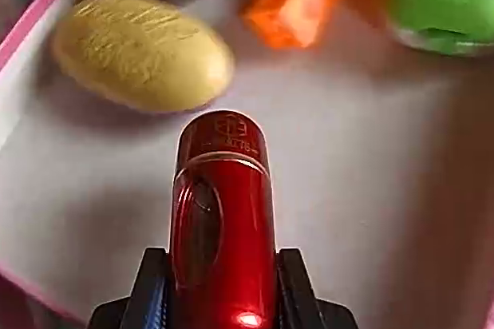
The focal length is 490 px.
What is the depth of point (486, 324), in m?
0.101
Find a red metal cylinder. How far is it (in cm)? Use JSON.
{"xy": [220, 238], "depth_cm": 10.8}
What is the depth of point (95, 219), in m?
0.167
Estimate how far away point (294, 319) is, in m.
0.091
